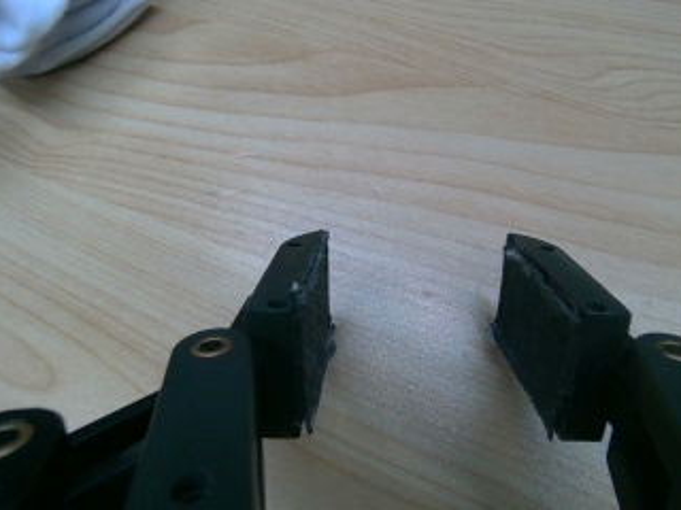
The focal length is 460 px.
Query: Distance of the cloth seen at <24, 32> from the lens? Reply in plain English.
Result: In this image, the depth of the cloth seen at <24, 32> is roughly 143 millimeters.
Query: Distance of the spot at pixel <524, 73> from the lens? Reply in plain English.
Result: In this image, the depth of the spot at pixel <524, 73> is roughly 151 millimeters.
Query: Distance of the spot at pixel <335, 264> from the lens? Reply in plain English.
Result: In this image, the depth of the spot at pixel <335, 264> is roughly 120 millimeters.
